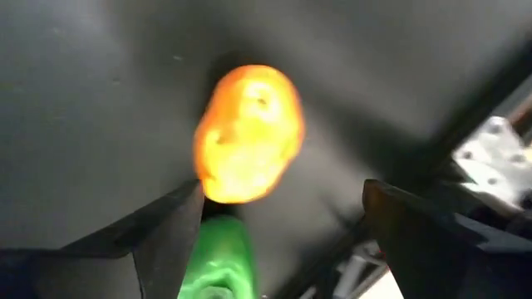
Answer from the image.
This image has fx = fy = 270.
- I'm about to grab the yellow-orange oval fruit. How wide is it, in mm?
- 64 millimetres
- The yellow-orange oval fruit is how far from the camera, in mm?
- 165 millimetres
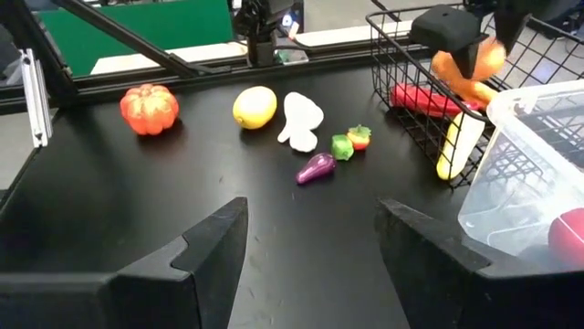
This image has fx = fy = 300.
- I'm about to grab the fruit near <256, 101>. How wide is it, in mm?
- 70 millimetres
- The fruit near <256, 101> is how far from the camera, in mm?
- 429 millimetres
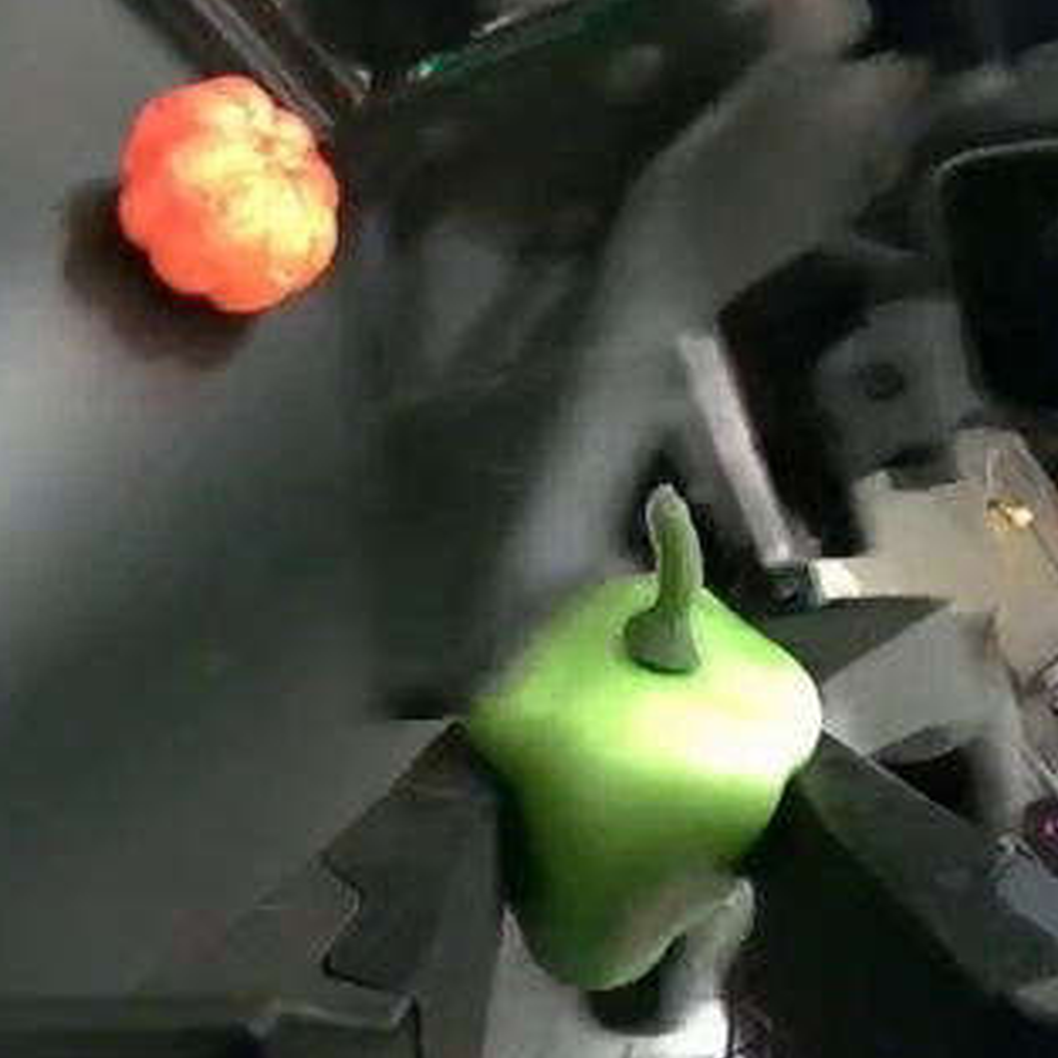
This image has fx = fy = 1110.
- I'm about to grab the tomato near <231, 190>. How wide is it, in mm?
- 75 millimetres
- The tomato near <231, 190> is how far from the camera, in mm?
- 377 millimetres
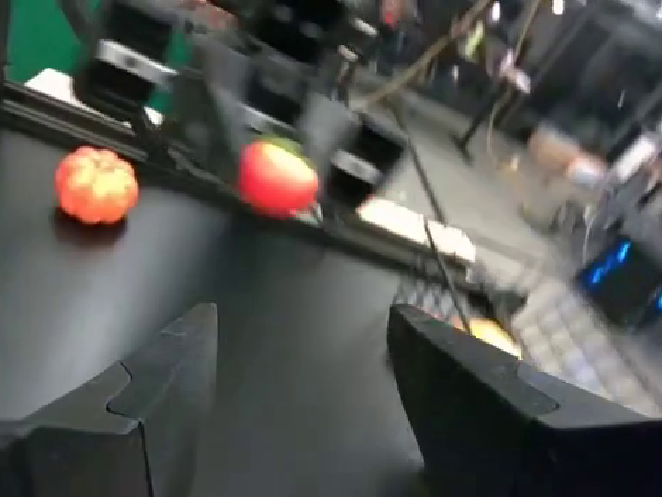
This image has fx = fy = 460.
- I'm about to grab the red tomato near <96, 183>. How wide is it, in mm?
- 76 millimetres
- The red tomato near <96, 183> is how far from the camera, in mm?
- 447 millimetres
